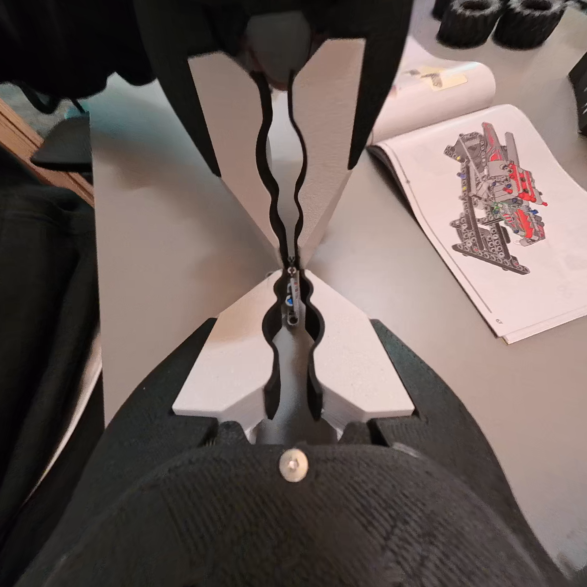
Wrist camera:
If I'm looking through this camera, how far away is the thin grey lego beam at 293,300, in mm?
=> It's roughly 156 mm from the lens.
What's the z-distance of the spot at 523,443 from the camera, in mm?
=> Somewhere near 129 mm.
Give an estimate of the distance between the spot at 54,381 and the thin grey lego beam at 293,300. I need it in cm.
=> About 19.6 cm apart.
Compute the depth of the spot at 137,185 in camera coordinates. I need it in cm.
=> 23.1 cm, roughly.
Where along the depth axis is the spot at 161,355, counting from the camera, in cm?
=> 16.4 cm or so.
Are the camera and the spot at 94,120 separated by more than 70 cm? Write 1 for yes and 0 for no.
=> 0
